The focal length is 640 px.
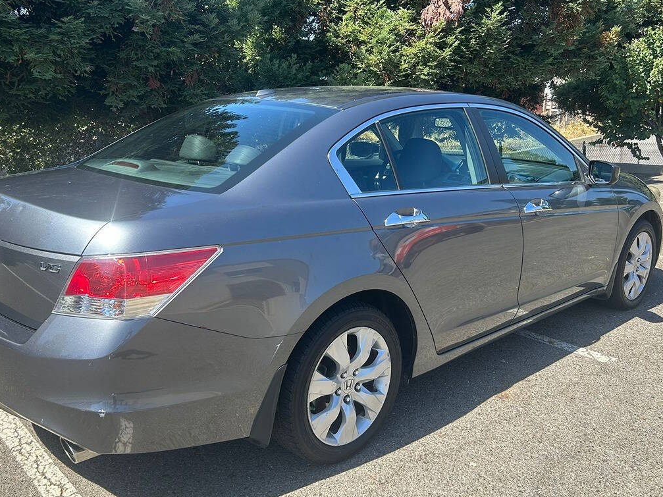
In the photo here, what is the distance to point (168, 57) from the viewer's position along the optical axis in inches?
301

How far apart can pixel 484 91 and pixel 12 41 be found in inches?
335

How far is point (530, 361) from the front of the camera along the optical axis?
13.5ft

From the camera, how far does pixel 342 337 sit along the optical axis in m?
2.79

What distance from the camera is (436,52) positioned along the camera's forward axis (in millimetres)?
10048

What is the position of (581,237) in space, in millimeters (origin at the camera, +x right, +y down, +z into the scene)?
(1604, -73, 4184)

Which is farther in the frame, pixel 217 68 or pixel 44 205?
pixel 217 68

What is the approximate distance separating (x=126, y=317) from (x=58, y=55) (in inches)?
222

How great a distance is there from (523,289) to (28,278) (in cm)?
264

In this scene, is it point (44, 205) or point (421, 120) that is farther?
point (421, 120)

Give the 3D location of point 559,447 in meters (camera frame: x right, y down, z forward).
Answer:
(1.08, 0.95, 3.11)

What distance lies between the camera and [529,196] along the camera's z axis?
378cm

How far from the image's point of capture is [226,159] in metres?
2.88

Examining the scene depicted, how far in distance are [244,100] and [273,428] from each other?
1.80 meters

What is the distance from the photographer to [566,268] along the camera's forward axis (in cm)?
412

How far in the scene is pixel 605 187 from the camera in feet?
14.6

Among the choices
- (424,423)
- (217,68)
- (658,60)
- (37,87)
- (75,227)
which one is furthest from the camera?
(658,60)

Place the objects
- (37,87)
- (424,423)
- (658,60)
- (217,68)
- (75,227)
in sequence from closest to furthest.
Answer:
(75,227) < (424,423) < (37,87) < (217,68) < (658,60)

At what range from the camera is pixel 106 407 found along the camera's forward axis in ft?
7.32

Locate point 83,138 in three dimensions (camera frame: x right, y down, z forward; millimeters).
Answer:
(-3696, -1638, 9457)

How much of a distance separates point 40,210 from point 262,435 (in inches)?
49.3

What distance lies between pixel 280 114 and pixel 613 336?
2.88m
